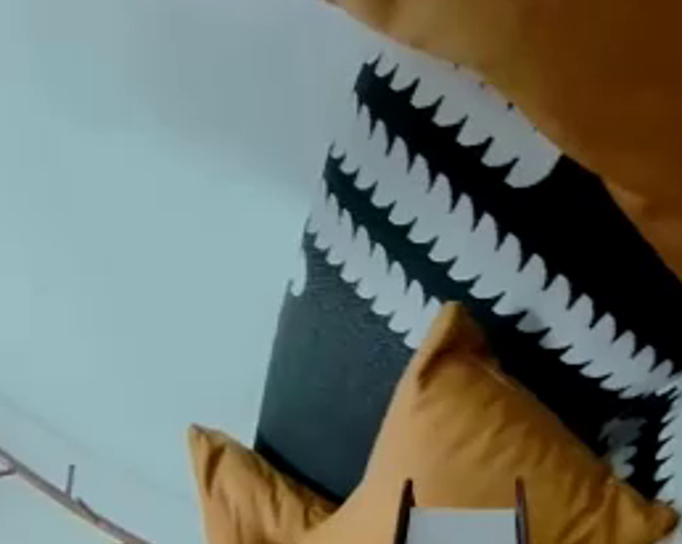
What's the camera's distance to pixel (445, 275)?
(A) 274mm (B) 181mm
(A)
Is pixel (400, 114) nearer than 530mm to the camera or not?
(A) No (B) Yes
(B)
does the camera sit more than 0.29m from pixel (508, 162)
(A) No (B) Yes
(A)
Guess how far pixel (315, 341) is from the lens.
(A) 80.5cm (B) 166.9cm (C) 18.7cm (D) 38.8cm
(D)
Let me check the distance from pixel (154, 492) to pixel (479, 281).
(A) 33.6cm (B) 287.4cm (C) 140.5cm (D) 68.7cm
(C)
